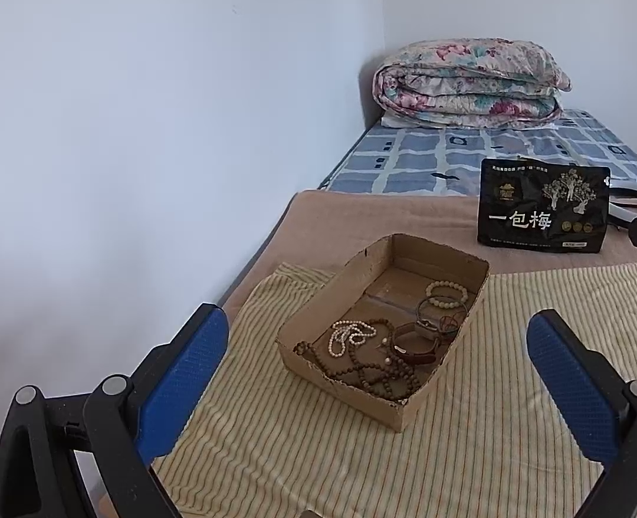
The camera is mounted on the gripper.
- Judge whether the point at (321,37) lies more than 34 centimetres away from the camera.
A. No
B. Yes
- B. Yes
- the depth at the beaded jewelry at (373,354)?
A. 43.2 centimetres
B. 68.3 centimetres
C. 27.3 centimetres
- A. 43.2 centimetres
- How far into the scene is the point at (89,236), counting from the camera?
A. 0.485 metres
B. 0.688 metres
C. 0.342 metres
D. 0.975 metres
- C. 0.342 metres
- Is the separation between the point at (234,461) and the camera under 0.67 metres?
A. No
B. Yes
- B. Yes
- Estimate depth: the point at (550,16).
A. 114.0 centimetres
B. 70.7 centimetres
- A. 114.0 centimetres
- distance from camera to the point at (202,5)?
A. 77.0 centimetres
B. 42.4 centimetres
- B. 42.4 centimetres
